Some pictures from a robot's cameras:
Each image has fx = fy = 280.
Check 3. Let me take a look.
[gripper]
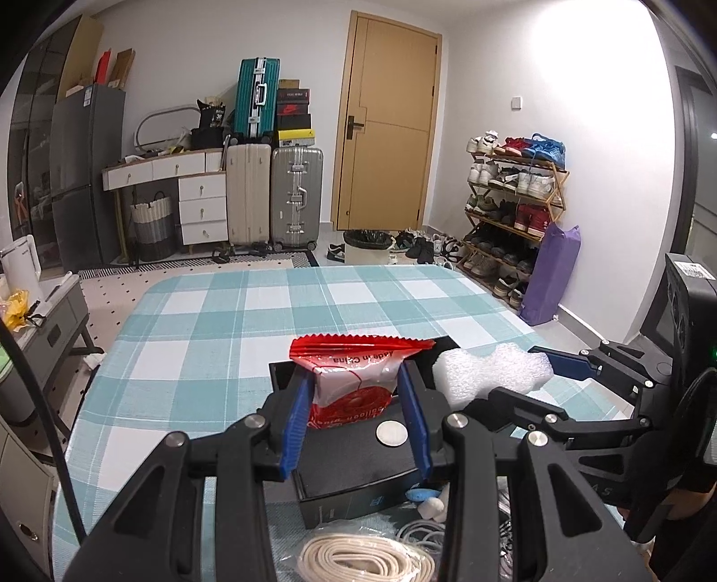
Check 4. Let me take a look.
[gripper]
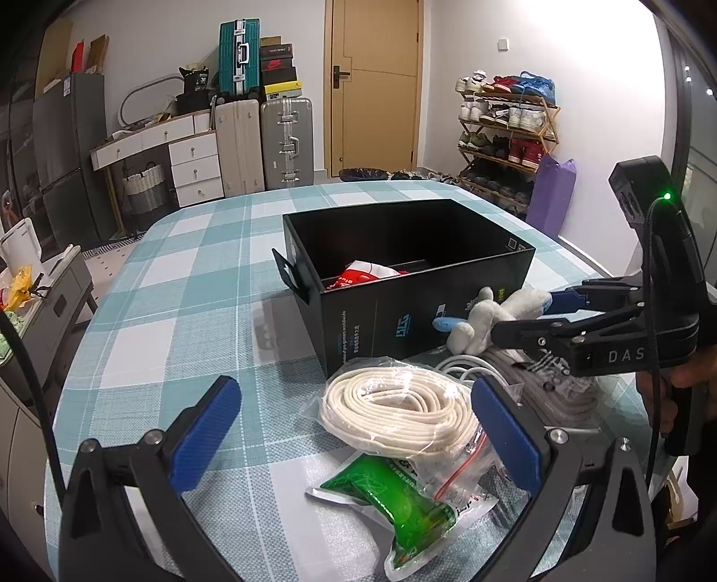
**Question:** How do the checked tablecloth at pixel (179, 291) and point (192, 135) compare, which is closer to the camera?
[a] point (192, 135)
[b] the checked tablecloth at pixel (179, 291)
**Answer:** [b]

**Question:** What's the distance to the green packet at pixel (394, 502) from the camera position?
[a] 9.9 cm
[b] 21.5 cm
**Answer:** [a]

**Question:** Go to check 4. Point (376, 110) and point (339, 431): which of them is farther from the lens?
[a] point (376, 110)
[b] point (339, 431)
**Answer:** [a]

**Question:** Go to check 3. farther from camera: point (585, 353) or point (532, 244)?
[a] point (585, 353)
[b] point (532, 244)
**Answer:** [b]

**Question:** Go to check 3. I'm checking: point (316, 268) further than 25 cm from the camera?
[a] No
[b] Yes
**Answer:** [b]

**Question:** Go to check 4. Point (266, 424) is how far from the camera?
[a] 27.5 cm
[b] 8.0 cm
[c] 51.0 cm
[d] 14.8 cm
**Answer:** [d]

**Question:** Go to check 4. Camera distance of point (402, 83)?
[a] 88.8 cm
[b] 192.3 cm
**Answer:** [b]

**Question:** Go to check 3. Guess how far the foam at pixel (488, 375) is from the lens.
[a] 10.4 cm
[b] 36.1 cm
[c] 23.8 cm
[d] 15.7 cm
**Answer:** [d]

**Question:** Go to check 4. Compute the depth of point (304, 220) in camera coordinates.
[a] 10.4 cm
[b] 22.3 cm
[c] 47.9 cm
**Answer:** [b]

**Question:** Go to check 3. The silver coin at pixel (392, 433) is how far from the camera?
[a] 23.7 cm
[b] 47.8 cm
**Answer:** [a]

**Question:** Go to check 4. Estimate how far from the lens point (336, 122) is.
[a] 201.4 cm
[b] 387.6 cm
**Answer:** [a]

